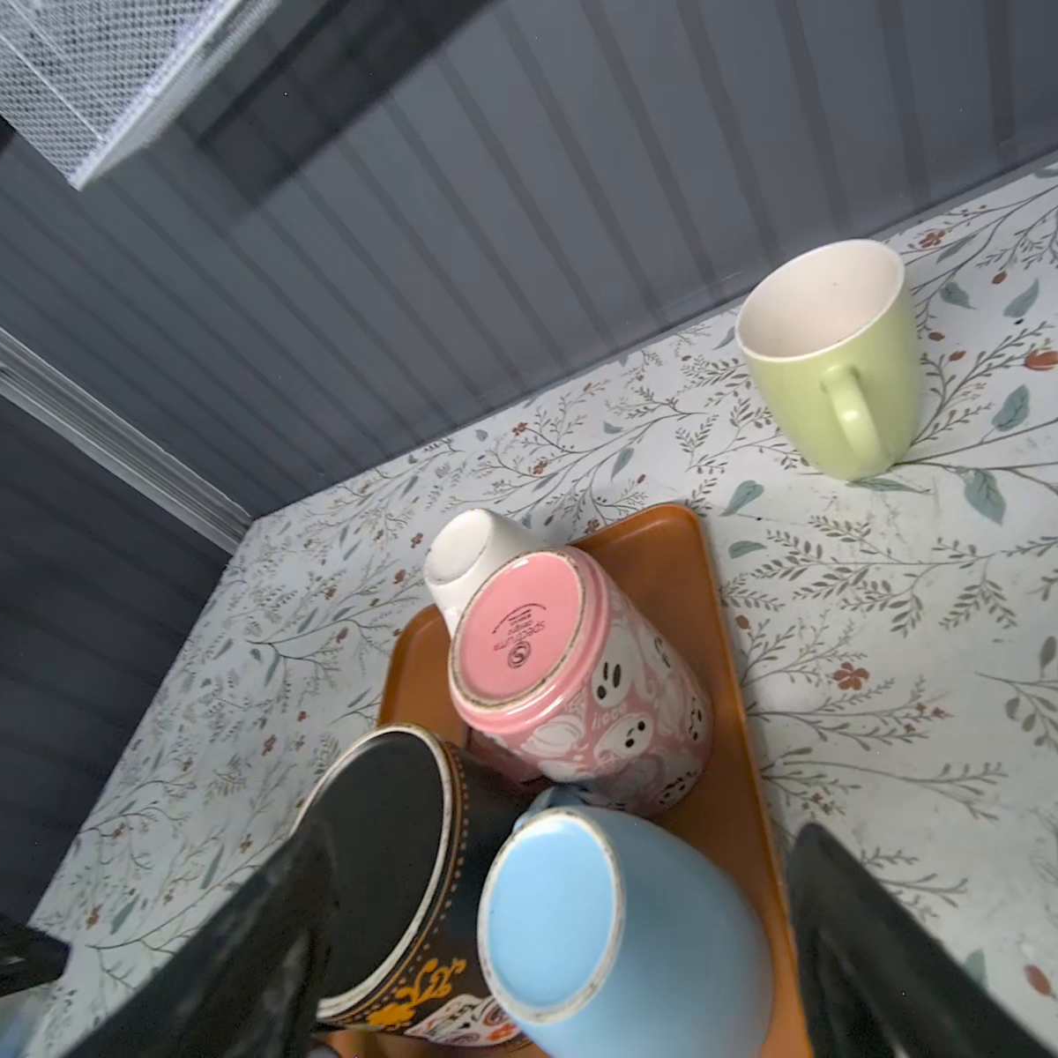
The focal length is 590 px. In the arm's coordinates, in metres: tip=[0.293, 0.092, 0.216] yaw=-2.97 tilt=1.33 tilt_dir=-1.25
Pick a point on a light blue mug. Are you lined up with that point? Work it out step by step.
Light blue mug: pixel (599, 923)
Going straight down, the gripper lands at: (856, 1043)
Offset right in the image ≈ -0.047 m
Offset up in the image ≈ 0.020 m
Image right, in the arm's axes = (cos(yaw), sin(yaw)) = (cos(-2.97), sin(-2.97)) = (-0.985, -0.171)
Image up, in the arm's axes = (-sin(yaw), cos(yaw)) = (0.171, -0.985)
Move = offset right · image right + offset up · image up = -0.047 · (-0.985, -0.171) + 0.020 · (0.171, -0.985) = (0.050, -0.012) m
New position = tip + move = (0.293, 0.092) + (0.050, -0.012) = (0.343, 0.080) m
Length of the move = √(0.050² + (-0.012)²) = 0.051 m
Lined up (within 0.02 m)? 0.051 ≥ 0.02, so no
